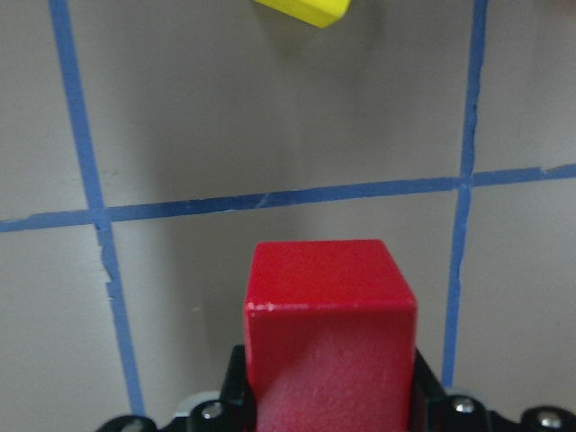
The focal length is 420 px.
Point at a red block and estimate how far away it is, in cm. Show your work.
Position in the image: (330, 305)
Endpoints: (245, 336), (414, 336)
Apparent span = 414 - 245 = 169 px
Physical span: about 4.8 cm
Depth = focal length * physical span / apparent span = 420 * 4.8 / 169 = 11.9 cm
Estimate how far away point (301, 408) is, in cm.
11.1
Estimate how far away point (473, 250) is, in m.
0.302
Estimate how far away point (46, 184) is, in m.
0.254
